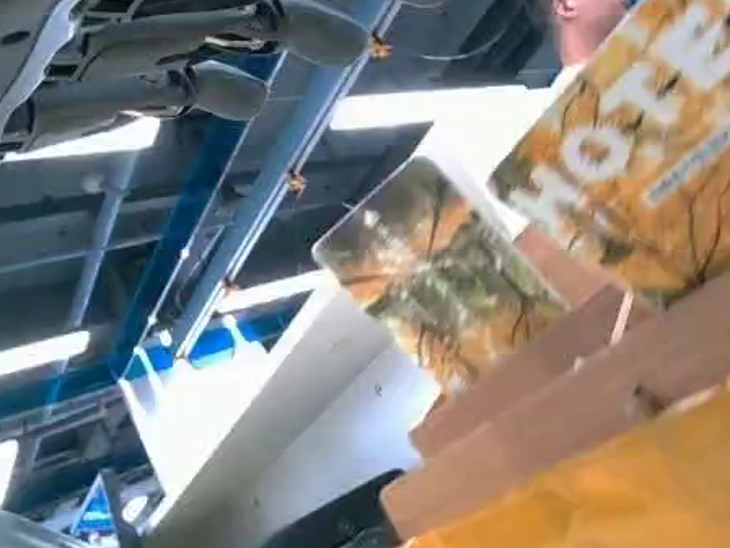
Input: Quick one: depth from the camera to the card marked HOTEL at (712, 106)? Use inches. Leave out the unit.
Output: 3.9
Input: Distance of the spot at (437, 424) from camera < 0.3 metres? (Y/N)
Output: Y
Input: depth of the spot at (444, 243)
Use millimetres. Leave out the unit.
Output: 172
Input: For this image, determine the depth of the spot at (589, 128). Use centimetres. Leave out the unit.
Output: 10.7
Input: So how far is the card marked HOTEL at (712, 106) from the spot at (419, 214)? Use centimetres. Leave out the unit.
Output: 8.0
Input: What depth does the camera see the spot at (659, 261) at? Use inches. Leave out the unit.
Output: 4.6
